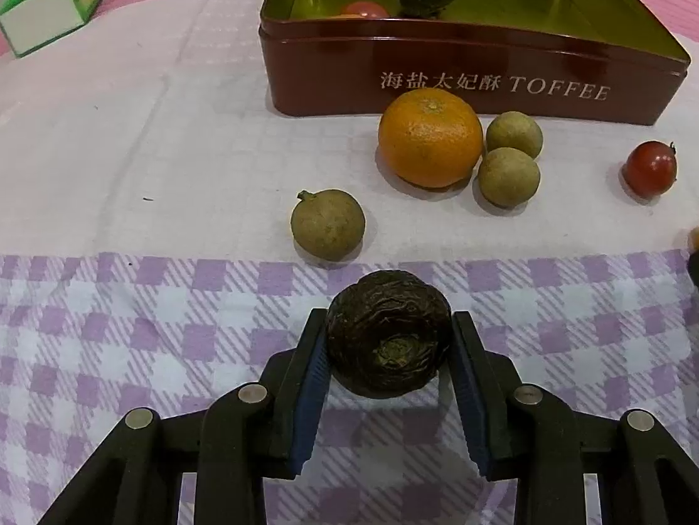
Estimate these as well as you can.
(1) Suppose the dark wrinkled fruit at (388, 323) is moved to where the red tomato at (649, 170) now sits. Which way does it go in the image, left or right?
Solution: Right.
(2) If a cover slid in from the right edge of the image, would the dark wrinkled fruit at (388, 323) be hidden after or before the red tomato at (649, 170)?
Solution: After.
